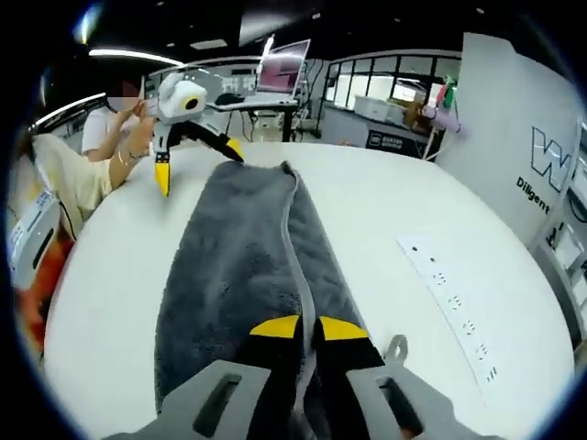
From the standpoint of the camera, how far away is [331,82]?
14.751 feet

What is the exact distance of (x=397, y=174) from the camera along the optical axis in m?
0.489

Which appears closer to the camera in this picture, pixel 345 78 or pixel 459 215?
pixel 459 215

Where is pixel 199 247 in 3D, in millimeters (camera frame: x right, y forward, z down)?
(-117, 192, 21)

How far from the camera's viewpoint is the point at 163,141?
0.212 metres

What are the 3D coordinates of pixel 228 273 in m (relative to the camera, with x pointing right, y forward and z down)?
(-0.071, 0.169, 0.042)

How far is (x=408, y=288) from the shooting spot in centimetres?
20.0

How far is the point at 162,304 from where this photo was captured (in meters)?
0.137

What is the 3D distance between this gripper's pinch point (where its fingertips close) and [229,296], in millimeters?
79

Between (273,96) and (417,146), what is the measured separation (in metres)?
2.180

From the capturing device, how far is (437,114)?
1355 millimetres

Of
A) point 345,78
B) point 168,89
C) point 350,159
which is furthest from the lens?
point 345,78

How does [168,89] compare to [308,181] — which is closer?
[168,89]

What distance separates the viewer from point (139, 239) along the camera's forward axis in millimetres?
199

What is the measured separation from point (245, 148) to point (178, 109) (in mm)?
306

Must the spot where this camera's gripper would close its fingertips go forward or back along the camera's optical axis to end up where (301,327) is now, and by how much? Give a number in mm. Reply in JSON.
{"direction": "back", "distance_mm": 27}

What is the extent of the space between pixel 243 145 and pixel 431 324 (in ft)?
1.990

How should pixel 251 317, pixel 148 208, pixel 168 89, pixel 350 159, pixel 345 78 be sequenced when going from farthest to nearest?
1. pixel 345 78
2. pixel 350 159
3. pixel 148 208
4. pixel 168 89
5. pixel 251 317

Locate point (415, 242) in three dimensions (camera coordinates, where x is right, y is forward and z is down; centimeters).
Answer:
(17.0, 26.6, 2.1)

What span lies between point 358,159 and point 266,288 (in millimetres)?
485

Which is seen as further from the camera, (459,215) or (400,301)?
(459,215)

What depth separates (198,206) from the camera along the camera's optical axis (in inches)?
9.68

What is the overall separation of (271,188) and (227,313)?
0.680 feet

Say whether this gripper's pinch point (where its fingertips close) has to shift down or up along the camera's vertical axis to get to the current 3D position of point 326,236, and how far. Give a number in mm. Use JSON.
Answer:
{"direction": "up", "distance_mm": 47}

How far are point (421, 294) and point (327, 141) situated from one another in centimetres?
283.2

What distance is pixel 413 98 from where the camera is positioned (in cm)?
274.8

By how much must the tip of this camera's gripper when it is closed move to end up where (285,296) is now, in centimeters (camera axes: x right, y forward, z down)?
(-2.8, 3.0, 0.2)
